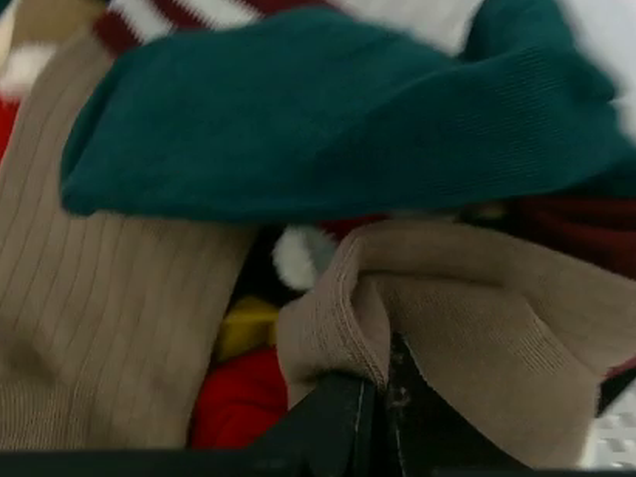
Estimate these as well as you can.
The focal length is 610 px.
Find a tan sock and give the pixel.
(489, 333)
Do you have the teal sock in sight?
yes
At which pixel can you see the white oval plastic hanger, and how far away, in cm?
white oval plastic hanger not visible
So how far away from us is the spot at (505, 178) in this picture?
11.7 centimeters
